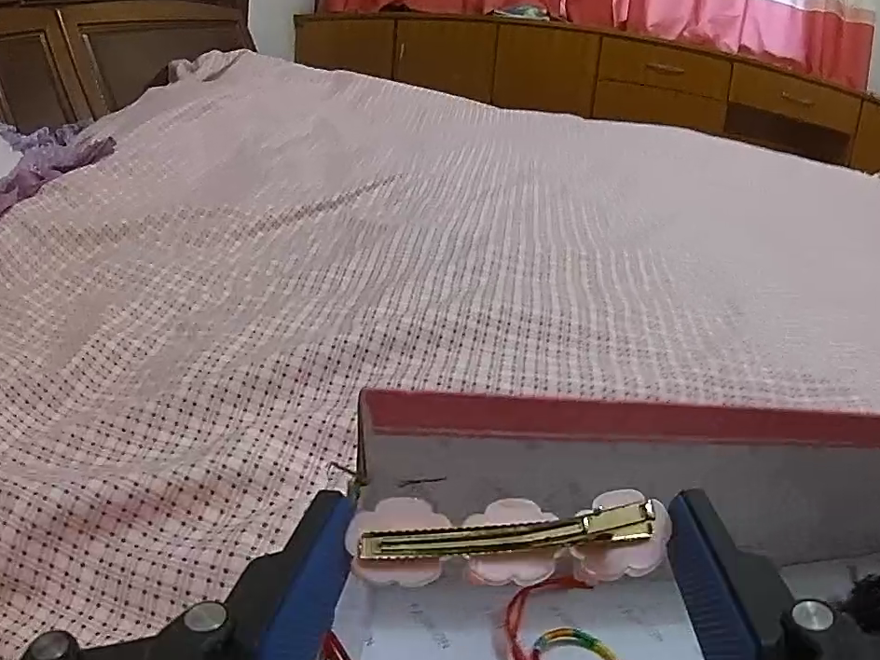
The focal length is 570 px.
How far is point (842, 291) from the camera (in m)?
0.48
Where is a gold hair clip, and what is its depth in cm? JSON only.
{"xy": [609, 525], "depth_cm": 10.5}
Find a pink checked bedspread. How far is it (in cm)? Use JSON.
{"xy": [106, 403], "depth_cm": 24.3}
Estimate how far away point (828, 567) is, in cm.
21.7
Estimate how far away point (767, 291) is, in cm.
45.3
